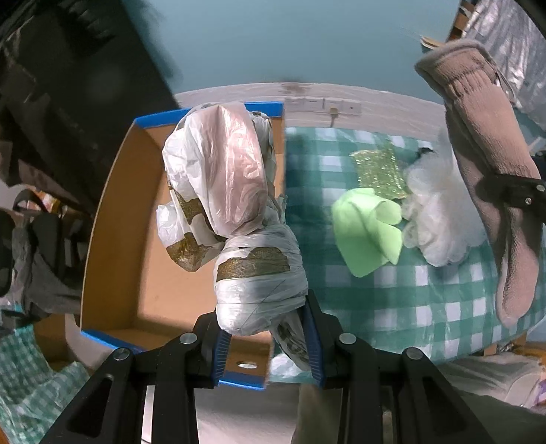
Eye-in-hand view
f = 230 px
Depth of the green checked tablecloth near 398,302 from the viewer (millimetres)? 267mm.
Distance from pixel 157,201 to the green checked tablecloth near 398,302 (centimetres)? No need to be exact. 40cm.
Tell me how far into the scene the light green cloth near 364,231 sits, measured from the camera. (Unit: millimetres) 294mm.
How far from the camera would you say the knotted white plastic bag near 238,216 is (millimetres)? 86mm.
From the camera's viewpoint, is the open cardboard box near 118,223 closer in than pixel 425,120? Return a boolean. True
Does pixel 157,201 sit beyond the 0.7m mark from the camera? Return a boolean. False
